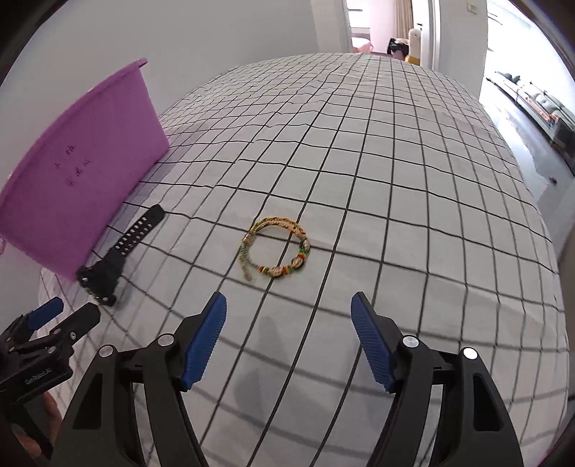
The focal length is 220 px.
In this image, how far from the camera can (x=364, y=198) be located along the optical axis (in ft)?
0.633

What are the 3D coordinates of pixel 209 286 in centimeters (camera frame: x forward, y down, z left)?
(17.2, 3.4, 6.4)

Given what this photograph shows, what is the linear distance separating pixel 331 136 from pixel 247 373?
0.894 ft

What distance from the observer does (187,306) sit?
165 millimetres

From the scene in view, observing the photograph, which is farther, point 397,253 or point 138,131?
point 138,131

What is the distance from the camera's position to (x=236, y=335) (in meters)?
0.147

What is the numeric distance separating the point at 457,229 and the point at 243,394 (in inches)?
8.68

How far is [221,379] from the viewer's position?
13.0cm

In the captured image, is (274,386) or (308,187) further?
(308,187)

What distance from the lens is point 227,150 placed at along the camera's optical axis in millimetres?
278

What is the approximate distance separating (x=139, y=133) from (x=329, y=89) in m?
0.355

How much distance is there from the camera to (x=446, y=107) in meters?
0.285

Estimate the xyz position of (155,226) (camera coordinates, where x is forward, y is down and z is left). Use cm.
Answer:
(22.5, -2.2, 15.4)

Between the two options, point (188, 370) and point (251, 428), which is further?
point (251, 428)

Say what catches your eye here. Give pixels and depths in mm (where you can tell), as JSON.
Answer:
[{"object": "braided yellow-green bracelet", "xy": [274, 251]}, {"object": "black grid", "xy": [359, 161], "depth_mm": 221}, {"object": "doorway", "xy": [380, 25]}]

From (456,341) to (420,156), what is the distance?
20.5 centimetres

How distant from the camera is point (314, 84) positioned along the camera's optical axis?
1.262ft

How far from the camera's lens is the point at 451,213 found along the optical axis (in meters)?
0.168
